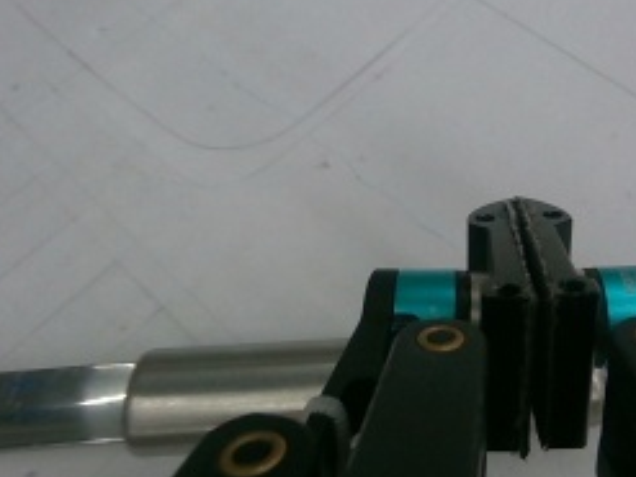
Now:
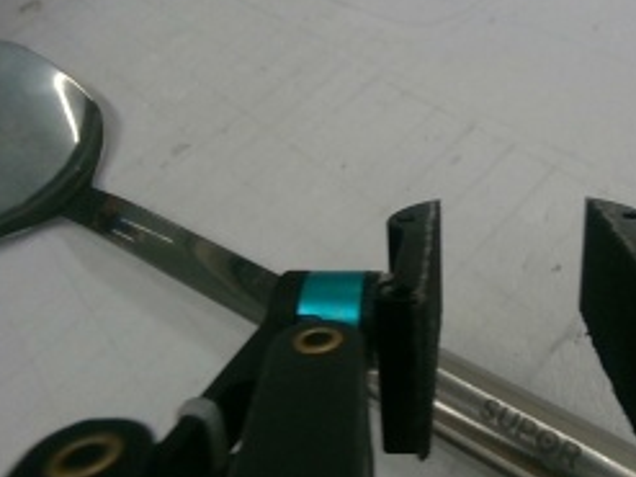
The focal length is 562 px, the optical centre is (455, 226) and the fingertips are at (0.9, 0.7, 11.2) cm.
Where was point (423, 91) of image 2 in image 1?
[191, 310]
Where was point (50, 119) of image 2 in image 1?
out of view
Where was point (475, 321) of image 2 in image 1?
out of view
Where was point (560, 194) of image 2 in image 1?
out of view
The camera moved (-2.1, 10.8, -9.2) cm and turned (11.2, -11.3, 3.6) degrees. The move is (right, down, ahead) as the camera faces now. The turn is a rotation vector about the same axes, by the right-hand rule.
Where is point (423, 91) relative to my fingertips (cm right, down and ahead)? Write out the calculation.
Same point in image 1: (191, 310)
Lens distortion: small
With the camera's turn undone = (191, 310) rotated by (-11.2, 11.3, -3.6) degrees = (316, 430)
Shift in y = 430 - 91 = 339 px
Pixels from centre = 430 - 226 = 204 px
Depth = (focal length · move down - pixels from centre · move ahead) / shift = (562 · 10.8 - 204 · (-9.2)) / 339 = (6069.6 - (-1876.8)) / 339 = 7946.4 / 339 = 23.4 cm
Right of the camera = (x - centre x) · depth / focal length = (423 - 455) · 23.4 / 562 = -1.3 cm
Down from the camera = (y - centre y) · depth / focal length = (91 - 226) · 23.4 / 562 = -5.6 cm
From the fingertips = (right, down, depth) - fingertips = (-1.3, -5.6, 23.4) - (0.9, 0.7, 11.2) = (-2.2, -6.3, 12.2) cm
Between the fingers? no
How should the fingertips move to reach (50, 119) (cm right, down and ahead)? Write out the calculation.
Same point in image 1: out of view, so can't triangulate
Depth ≈ 24.7 cm
Right of the camera ≈ -18.0 cm
Down from the camera ≈ -4.7 cm
From the fingertips = (right, down, depth) - fingertips = (-18.0, -4.7, 24.7) - (0.9, 0.7, 11.2) = (-18.9, -5.4, 13.5) cm
Between the fingers? no
